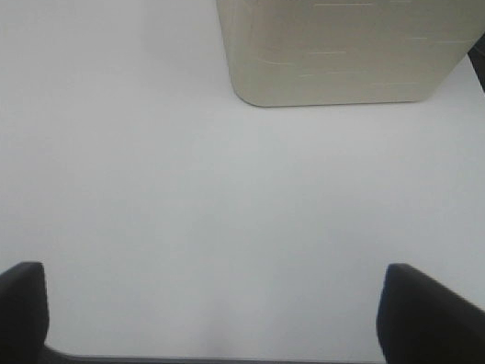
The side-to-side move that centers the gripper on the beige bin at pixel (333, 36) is 10cm to the right.
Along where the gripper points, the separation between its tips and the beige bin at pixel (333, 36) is 29cm.
